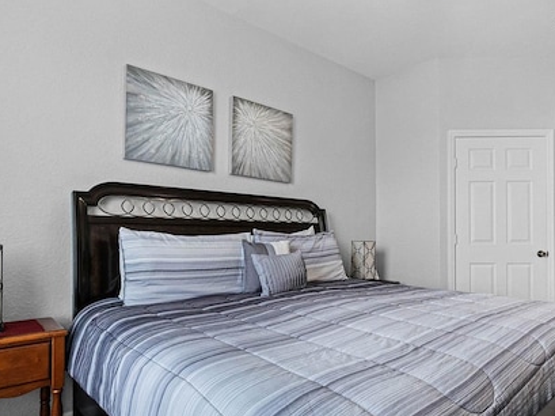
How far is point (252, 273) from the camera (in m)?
2.41
